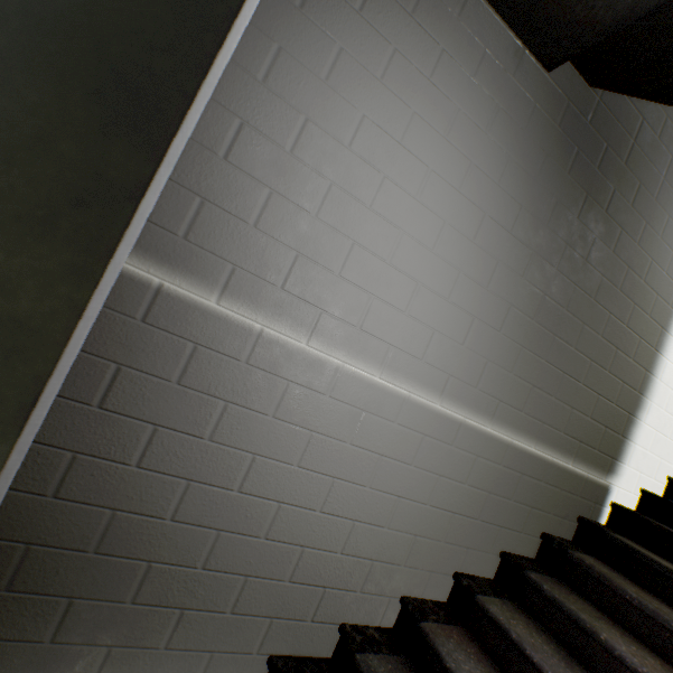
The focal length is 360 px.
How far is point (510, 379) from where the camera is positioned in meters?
2.03

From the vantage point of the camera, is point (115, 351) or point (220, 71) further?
point (115, 351)

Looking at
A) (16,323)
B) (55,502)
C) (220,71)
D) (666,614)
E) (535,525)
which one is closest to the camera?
(16,323)

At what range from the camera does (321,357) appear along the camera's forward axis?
5.16 feet

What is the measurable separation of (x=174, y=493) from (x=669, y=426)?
344 cm

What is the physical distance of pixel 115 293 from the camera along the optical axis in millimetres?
1249

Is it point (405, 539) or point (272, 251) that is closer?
point (272, 251)

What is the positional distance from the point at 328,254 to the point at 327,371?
1.66ft

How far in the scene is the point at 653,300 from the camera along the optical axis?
247 cm

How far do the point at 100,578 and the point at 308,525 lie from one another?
0.80 metres

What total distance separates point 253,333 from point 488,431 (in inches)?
56.0

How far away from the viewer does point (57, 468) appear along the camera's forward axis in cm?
125

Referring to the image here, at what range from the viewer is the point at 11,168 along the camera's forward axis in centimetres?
47

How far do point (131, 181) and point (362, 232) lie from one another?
117 centimetres

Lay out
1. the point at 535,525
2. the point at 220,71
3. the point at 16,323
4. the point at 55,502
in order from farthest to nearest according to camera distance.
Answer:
the point at 535,525, the point at 55,502, the point at 220,71, the point at 16,323

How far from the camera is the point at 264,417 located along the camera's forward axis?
1.51 metres

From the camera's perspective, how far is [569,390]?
7.33 feet

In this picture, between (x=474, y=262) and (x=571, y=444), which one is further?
(x=571, y=444)

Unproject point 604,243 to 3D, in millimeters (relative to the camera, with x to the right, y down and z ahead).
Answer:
(1667, -580, 2200)

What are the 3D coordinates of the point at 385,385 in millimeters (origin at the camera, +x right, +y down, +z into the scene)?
(236, 234, 1715)

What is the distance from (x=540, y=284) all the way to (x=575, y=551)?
5.28 ft

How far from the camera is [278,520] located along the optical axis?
159 cm

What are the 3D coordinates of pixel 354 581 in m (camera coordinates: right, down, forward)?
(0.09, 1.20, 1.78)
